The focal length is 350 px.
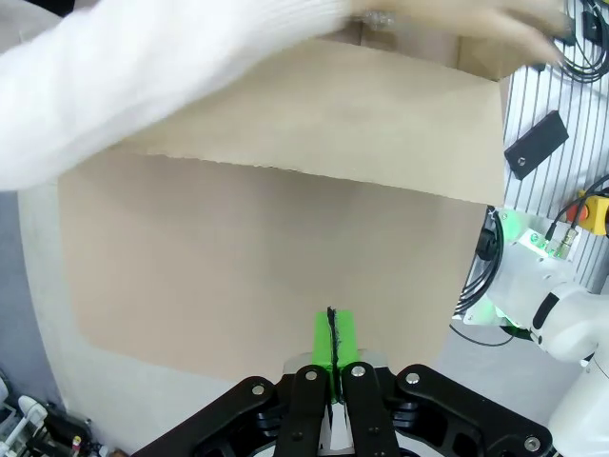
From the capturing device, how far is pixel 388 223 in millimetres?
422

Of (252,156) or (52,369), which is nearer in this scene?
(252,156)

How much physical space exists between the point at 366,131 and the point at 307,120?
46 millimetres

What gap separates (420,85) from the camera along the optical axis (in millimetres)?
259

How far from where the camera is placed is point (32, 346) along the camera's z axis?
1.622 m

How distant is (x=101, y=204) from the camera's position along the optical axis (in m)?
0.421

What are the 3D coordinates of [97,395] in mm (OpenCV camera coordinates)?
(-1262, 1010, 1698)

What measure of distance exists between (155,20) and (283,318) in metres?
0.400

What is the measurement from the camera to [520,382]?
1.316m

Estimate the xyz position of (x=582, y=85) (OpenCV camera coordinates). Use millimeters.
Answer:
(560, -292, 473)

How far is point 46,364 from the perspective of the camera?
166.0 centimetres

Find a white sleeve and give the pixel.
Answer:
[144,67]

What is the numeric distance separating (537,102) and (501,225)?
0.243m

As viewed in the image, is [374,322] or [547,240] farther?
[547,240]

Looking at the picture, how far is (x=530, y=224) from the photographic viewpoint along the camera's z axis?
55.3cm

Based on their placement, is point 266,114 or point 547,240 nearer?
point 266,114

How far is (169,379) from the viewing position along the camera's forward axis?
160.7 cm

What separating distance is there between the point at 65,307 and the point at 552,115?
2.100 meters
